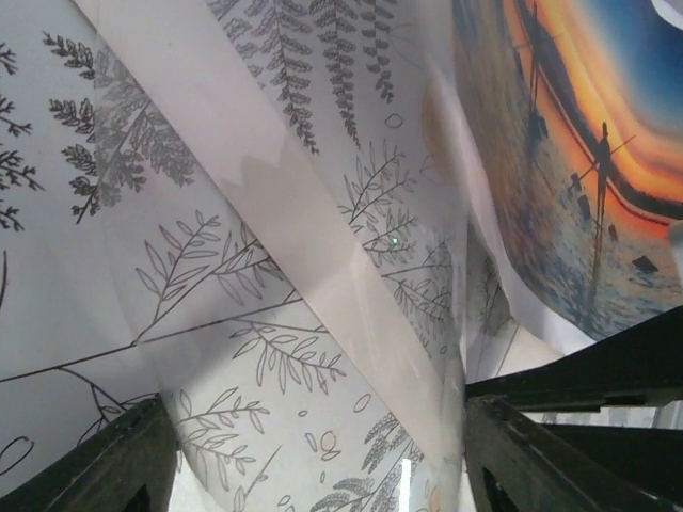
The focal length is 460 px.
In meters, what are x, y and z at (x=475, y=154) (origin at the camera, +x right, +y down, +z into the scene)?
(0.053, -0.040, 0.187)

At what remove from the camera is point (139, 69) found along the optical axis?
0.092m

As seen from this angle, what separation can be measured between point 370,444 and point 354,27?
127mm

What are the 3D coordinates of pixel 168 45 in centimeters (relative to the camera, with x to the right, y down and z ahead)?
(-3.8, -4.6, 9.7)

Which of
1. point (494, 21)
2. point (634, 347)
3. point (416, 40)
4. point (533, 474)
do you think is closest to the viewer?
point (533, 474)

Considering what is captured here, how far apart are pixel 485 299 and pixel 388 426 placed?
71 mm

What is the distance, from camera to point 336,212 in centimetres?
13.3

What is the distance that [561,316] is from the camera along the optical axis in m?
0.251

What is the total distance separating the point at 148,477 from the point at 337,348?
0.064 metres

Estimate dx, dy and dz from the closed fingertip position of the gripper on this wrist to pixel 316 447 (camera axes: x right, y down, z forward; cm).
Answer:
(-0.2, 1.9, 3.3)

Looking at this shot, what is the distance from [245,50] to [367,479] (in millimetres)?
127

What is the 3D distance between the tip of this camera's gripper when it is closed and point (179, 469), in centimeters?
3.4

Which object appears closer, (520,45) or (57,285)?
(57,285)

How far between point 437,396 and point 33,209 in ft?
0.460

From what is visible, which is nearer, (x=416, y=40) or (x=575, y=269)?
(x=416, y=40)

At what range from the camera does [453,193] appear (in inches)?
6.91

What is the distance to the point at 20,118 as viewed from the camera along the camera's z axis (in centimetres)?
7.8

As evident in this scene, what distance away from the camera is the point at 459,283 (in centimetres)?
17.9

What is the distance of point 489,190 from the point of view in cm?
19.5

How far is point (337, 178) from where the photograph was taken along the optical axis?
13.3 centimetres

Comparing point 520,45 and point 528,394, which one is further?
point 520,45

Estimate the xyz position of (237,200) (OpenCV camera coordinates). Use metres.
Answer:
(-0.025, -0.013, 0.110)

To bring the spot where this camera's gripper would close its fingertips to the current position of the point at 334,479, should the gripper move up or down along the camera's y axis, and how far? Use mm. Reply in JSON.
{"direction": "down", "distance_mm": 30}

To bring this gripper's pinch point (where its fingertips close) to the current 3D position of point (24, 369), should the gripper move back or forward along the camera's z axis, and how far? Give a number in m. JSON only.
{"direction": "back", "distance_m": 0.017}

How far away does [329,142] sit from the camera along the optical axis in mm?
131

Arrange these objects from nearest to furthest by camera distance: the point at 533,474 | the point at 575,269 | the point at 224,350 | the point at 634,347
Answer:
the point at 533,474
the point at 224,350
the point at 634,347
the point at 575,269

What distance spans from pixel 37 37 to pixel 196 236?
48 millimetres
